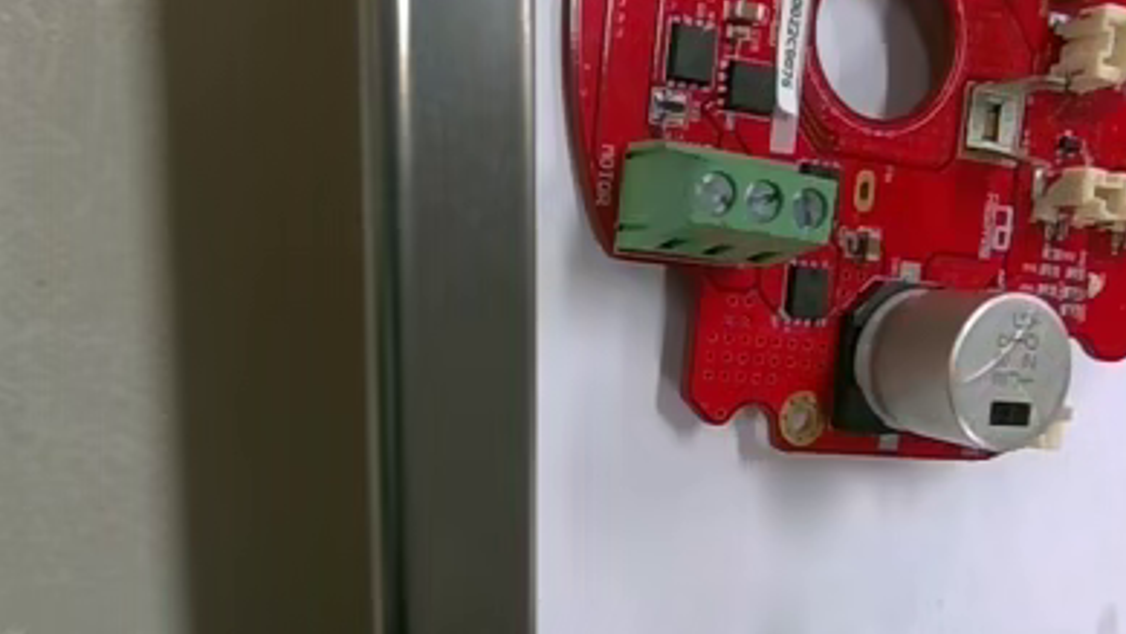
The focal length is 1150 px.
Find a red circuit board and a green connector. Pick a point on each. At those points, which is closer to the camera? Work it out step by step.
Red circuit board: pixel (924, 204), depth ≈ 13.0 cm
Green connector: pixel (664, 198), depth ≈ 10.9 cm
Depths: 10.9 < 13.0
Answer: green connector
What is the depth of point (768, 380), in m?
0.126
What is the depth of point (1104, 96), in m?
0.136
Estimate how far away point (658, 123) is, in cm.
11.6
